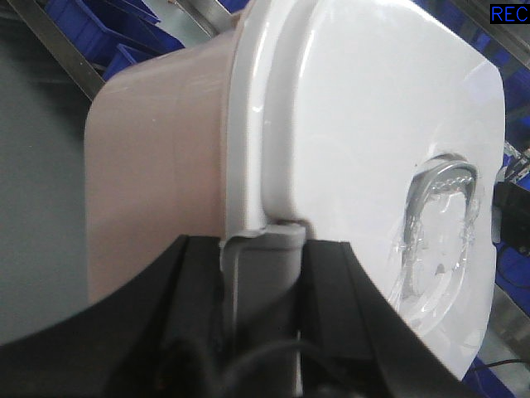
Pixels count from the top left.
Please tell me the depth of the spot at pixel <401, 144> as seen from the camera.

0.166 m

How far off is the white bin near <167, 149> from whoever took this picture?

0.135 m

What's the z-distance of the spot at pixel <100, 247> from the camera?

0.168 m

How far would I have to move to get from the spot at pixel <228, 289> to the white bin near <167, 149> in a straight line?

0.055 m

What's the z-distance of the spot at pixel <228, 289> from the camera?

0.101 m

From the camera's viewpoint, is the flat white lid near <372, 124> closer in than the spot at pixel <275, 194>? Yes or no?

no

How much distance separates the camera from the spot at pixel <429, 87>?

0.176 m

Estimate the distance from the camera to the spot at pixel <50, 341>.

0.063 m

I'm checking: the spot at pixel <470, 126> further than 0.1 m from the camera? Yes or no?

yes

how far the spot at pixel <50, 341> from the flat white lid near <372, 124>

0.121 m

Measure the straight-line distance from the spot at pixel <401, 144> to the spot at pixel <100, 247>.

0.129 m

